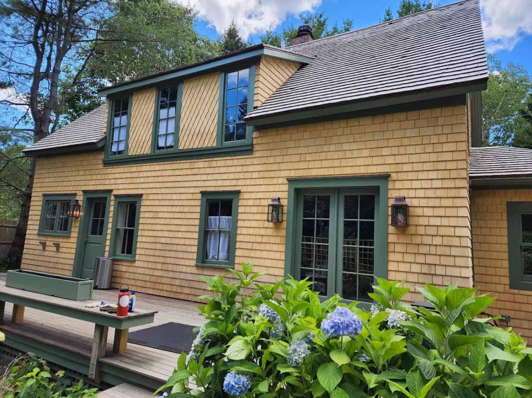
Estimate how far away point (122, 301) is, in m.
3.270
